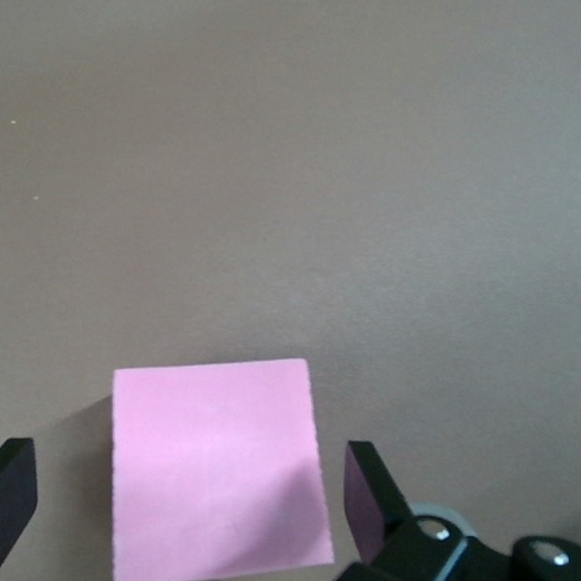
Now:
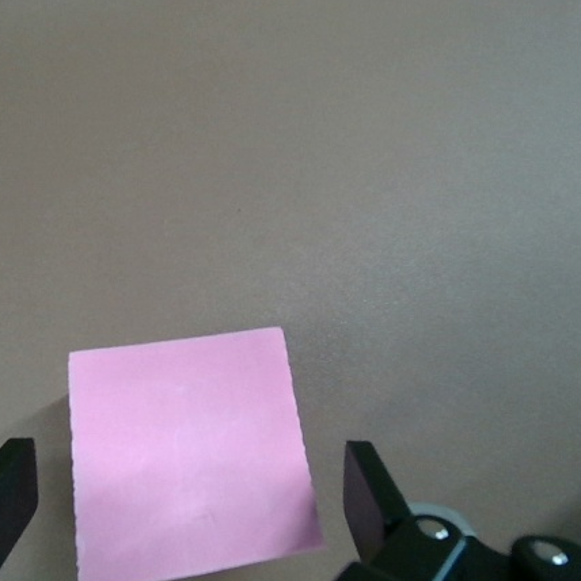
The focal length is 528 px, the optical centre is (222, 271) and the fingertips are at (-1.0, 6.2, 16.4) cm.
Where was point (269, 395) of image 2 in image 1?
[291, 421]
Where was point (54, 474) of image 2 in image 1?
[83, 475]
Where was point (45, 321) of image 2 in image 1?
[80, 330]
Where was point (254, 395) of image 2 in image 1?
[277, 420]
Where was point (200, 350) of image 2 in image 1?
[231, 376]
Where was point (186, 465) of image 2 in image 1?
[214, 480]
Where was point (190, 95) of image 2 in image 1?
[225, 125]
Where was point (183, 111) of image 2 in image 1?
[218, 141]
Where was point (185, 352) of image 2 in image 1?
[218, 376]
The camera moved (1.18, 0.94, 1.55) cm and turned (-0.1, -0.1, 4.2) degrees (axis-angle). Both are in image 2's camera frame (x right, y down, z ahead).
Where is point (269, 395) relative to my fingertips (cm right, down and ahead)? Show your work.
Match in image 1: (291, 421)
Lens distortion: small
Without the rotation = (291, 421) rotated by (0.1, 0.1, -4.2) degrees = (303, 415)
Disparity in x = 303 - 269 = 34 px
Pixels from centre = 303 - 222 = 81 px
Depth = (focal length * move right - pixels from centre * move ahead) / disparity = (528 * 1.18 - 81 * 1.55) / 34 = (623.04 - 125.55) / 34 = 497.49 / 34 = 14.6 cm
Right of the camera = (x - centre x) * depth / focal length = (269 - 222) * 14.6 / 528 = 1.3 cm
Down from the camera = (y - centre y) * depth / focal length = (395 - 271) * 14.6 / 528 = 3.4 cm
From the fingertips = (right, down, depth) - fingertips = (1.3, 3.4, 14.6) - (-1.0, 6.2, 16.4) = (2.3, -2.8, -1.8) cm
Between the fingers? no
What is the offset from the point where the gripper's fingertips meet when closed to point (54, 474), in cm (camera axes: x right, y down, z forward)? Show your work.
Match in image 1: (83, 475)
Lens distortion: small
Without the rotation = (83, 475) rotated by (0.1, 0.1, -4.2) degrees = (99, 483)
Disparity in x = 99 - 54 = 45 px
Pixels from centre = 99 - 222 = -123 px
Depth = (focal length * move right - pixels from centre * move ahead) / disparity = (528 * 1.18 - (-123) * 1.55) / 45 = (623.04 - (-190.65)) / 45 = 813.69 / 45 = 18.1 cm
Right of the camera = (x - centre x) * depth / focal length = (54 - 222) * 18.1 / 528 = -5.8 cm
Down from the camera = (y - centre y) * depth / focal length = (474 - 271) * 18.1 / 528 = 7.0 cm
From the fingertips = (right, down, depth) - fingertips = (-5.8, 7.0, 18.1) - (-1.0, 6.2, 16.4) = (-4.8, 0.8, 1.7) cm
Between the fingers? no
